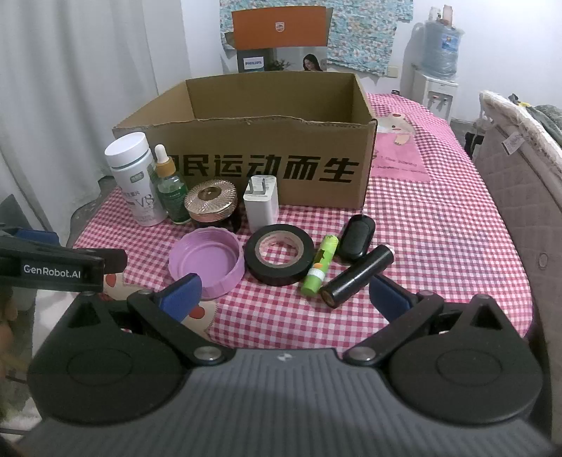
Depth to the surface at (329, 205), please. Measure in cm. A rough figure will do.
31
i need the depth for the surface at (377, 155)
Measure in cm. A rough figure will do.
40
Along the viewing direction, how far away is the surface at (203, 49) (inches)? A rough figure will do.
56
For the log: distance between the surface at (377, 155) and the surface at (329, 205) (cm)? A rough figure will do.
16
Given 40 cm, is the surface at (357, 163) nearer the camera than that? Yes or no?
Yes
